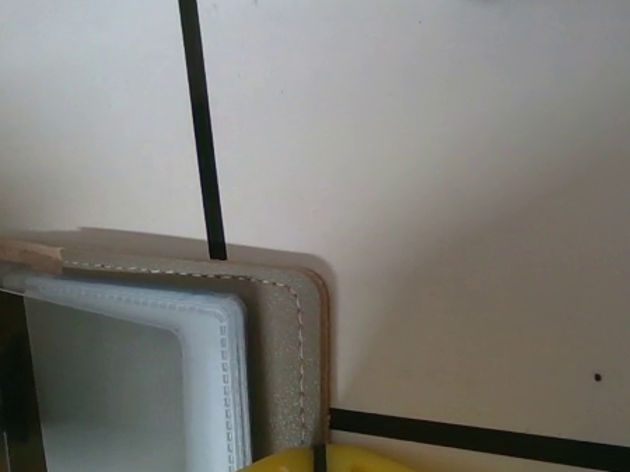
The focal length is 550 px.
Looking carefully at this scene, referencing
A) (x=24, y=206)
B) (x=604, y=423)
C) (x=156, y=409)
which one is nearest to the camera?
(x=604, y=423)

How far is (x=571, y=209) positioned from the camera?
71 mm

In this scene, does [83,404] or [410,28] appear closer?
[410,28]

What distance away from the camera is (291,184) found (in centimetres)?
9.0

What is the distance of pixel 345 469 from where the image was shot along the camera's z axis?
0.078 m

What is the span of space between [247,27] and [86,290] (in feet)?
0.184

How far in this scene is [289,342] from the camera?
3.60 inches

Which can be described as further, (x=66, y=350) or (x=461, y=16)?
(x=66, y=350)

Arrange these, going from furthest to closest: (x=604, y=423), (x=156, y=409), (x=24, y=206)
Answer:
(x=24, y=206) → (x=156, y=409) → (x=604, y=423)

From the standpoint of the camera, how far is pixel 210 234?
0.099m

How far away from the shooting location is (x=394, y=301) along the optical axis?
0.084m

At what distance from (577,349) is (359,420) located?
0.036 meters

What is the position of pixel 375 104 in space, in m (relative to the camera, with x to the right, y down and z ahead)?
(0.009, -0.019, 0.081)

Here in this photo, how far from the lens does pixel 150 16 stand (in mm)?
99

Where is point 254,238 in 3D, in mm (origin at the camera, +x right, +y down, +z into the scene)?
(-10, 1, 95)

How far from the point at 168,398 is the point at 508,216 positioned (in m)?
0.065

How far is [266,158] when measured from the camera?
0.300ft

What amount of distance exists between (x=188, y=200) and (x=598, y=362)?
71 millimetres

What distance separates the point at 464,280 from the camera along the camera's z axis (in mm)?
78

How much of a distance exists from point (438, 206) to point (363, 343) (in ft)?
0.082

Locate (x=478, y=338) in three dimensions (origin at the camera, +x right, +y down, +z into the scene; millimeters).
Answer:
(23, 15, 79)

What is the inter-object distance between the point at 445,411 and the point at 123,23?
8.7cm

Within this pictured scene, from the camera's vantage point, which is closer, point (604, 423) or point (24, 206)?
point (604, 423)
